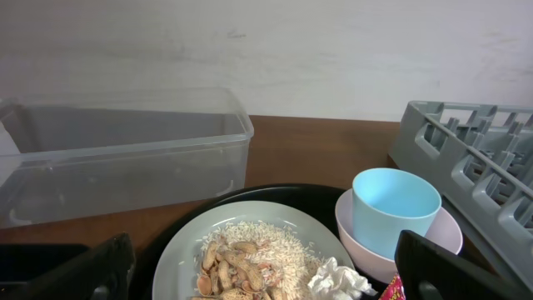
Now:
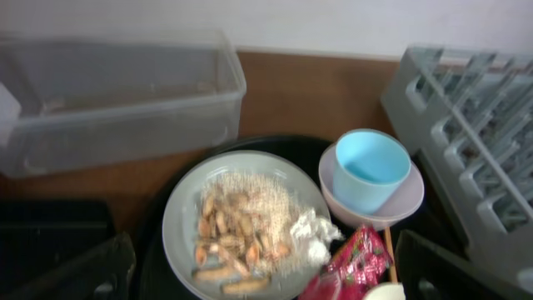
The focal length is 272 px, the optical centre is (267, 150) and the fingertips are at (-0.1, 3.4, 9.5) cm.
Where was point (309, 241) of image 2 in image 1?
[332, 295]
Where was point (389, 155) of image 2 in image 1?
[414, 190]
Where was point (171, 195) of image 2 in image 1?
[167, 245]
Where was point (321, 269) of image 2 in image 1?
out of view
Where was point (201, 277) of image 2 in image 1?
out of view
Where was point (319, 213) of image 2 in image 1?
[341, 264]
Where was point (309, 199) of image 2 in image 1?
[327, 250]
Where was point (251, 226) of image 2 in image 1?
[260, 277]
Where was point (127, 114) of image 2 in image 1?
[129, 154]
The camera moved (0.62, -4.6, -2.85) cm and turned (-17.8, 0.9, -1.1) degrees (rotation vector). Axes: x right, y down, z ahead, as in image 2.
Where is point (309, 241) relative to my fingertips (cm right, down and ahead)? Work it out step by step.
Same point in image 1: (332, 295)
Lens distortion: small
With the camera's turn undone = (332, 295) rotated by (17.8, -0.9, 1.1) degrees = (319, 200)
Disparity in y = 200 - 241 = -41 px
Pixels from centre = 200 - 150 = 50 px
Depth = (focal length * move down - pixels from centre * move ahead) / disparity = (272 * (-4.6) - 50 * (-2.85)) / (-41) = (-1251.2 - (-142.5)) / (-41) = -1108.7 / (-41) = 27.0 cm
Right of the camera = (x - centre x) * depth / focal length = (309 - 267) * 27.0 / 272 = 4.2 cm
Down from the camera = (y - centre y) * depth / focal length = (241 - 150) * 27.0 / 272 = 9.0 cm
Offset = (right, down, depth) - fingertips = (4.2, 9.0, 27.0) - (-0.1, 3.4, 9.5) = (4.3, 5.6, 17.5) cm
Would closing now pinch that exact spot? no
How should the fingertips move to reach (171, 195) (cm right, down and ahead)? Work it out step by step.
Same point in image 1: (167, 245)
Lens distortion: small
With the camera's turn undone = (167, 245) rotated by (17.8, -0.9, 1.1) degrees = (167, 155)
Disparity in y = 155 - 195 = -40 px
Pixels from centre = 155 - 150 = 5 px
Depth = (focal length * move down - pixels from centre * move ahead) / disparity = (272 * (-4.6) - 5 * (-2.85)) / (-40) = (-1251.2 - (-14.25)) / (-40) = -1236.95 / (-40) = 30.9 cm
Right of the camera = (x - centre x) * depth / focal length = (171 - 267) * 30.9 / 272 = -10.9 cm
Down from the camera = (y - centre y) * depth / focal length = (195 - 150) * 30.9 / 272 = 5.1 cm
Offset = (right, down, depth) - fingertips = (-10.9, 5.1, 30.9) - (-0.1, 3.4, 9.5) = (-10.8, 1.7, 21.4) cm
Would closing now pinch that exact spot? no
